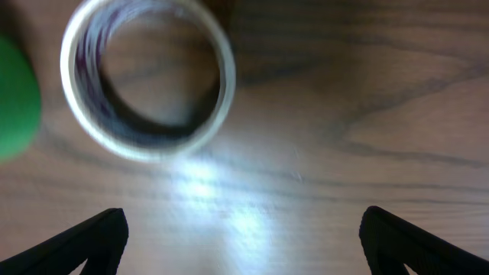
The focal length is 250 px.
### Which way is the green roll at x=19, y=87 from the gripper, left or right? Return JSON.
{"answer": "left"}

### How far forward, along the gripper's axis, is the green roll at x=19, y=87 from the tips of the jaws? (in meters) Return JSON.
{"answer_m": 0.06}

